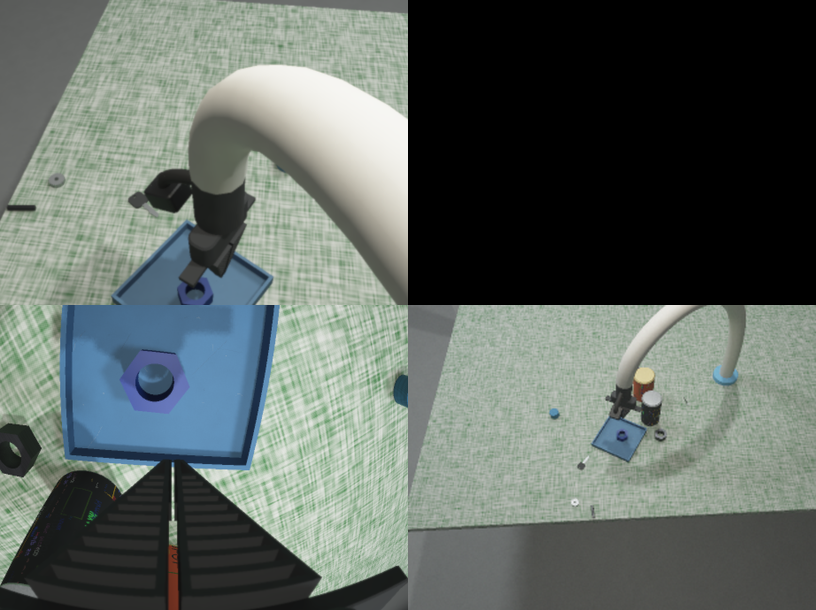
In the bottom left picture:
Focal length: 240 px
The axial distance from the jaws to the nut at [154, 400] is 0.058 m.
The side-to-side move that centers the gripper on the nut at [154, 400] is 0.012 m left.
